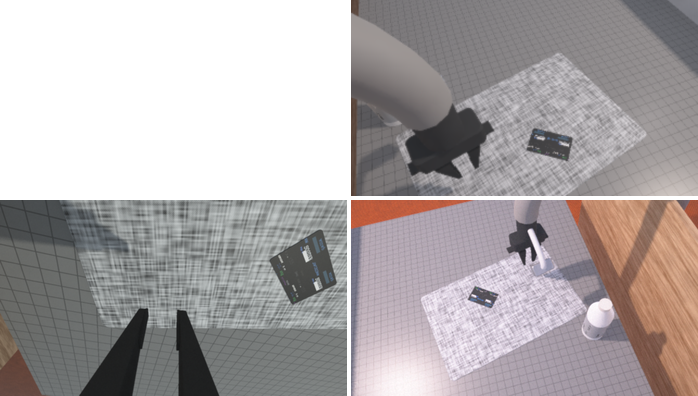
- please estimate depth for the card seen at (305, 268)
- approx. 0.197 metres
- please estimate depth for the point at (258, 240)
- approx. 0.178 metres
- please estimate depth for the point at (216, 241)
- approx. 0.178 metres
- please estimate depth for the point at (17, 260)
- approx. 0.193 metres
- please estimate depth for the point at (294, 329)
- approx. 0.265 metres
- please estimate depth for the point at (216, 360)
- approx. 0.316 metres
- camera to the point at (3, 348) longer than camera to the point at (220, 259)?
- yes
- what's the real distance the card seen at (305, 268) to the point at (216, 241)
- approx. 0.113 metres
